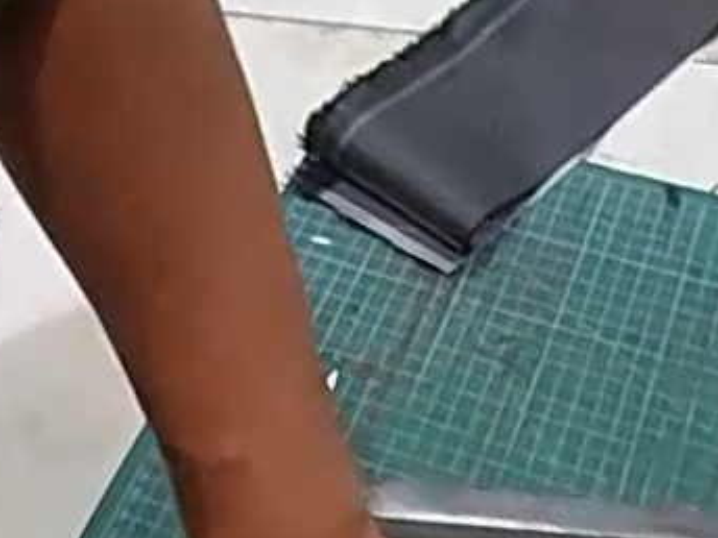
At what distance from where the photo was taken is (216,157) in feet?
1.23

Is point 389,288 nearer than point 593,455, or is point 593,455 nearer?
point 593,455

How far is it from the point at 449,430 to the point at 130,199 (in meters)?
0.24

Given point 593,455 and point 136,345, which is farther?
point 593,455

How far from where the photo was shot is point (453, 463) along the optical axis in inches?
21.99

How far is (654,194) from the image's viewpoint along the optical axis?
643 mm

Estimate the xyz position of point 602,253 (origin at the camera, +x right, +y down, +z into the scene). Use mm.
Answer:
(123, -8, 619)

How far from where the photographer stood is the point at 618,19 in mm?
728

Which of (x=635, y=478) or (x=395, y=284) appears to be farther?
(x=395, y=284)

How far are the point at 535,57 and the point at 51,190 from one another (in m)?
0.39

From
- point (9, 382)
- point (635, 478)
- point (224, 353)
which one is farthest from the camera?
point (9, 382)

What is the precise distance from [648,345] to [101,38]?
32.6 centimetres

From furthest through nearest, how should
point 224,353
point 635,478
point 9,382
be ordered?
1. point 9,382
2. point 635,478
3. point 224,353

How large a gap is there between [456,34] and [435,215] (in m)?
0.12

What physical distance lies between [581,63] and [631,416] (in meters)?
0.23

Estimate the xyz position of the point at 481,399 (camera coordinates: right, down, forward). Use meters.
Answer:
(0.057, 0.060, 0.573)

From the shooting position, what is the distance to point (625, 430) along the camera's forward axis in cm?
56.0

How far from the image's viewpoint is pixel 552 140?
659 millimetres

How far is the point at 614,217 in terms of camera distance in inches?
25.01

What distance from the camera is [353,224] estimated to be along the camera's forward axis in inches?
25.13

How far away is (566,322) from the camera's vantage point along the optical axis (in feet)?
1.95

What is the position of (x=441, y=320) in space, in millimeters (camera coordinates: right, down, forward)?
(40, 25, 601)

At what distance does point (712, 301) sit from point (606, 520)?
0.498ft
